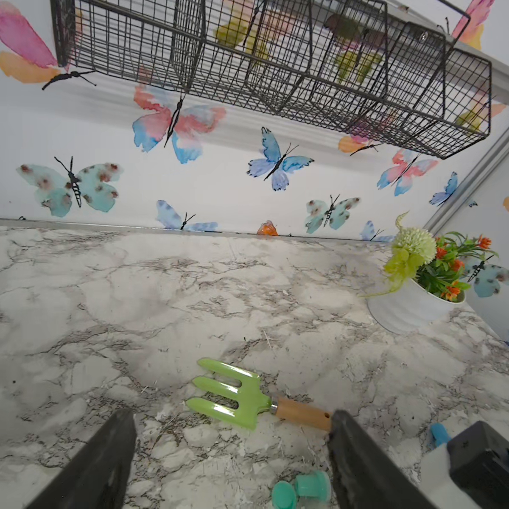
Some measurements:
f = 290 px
From the teal cap at (285,492), is the green garden fork at (254,404) down or up in the frame?
up
Is a 10 inches forward movement of the gripper going to undershoot the green garden fork at (254,404) with the fingertips? (Y/N)
N
If the goal is clearance from the teal cap at (285,492), is the correct sideways move for the gripper right or left?
left
In this photo, is the gripper on the left or the right side of the green garden fork at (254,404)?
left
After a forward step of 6 inches, would the gripper's fingertips sit short of the teal cap at (285,492)? (Y/N)
N
